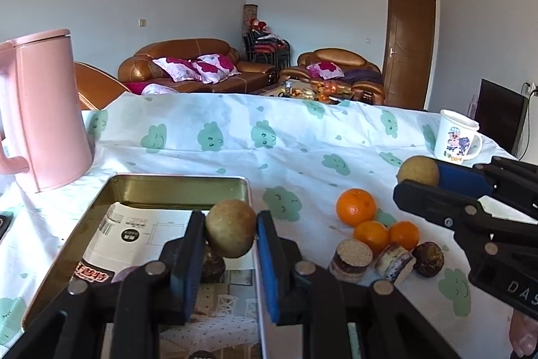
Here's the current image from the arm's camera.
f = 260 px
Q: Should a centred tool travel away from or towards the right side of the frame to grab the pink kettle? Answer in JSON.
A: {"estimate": "away from"}
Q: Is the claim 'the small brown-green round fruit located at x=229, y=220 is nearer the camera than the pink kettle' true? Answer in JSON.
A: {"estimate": "yes"}
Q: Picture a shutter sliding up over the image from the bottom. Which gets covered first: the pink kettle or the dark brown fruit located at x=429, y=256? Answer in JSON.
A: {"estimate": "the dark brown fruit"}
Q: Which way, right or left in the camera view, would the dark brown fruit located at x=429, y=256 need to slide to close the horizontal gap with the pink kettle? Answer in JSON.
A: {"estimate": "left"}
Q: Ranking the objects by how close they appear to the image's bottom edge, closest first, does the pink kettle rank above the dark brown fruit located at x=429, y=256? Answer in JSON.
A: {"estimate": "no"}
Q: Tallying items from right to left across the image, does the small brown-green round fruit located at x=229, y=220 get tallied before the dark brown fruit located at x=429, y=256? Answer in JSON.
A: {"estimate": "no"}
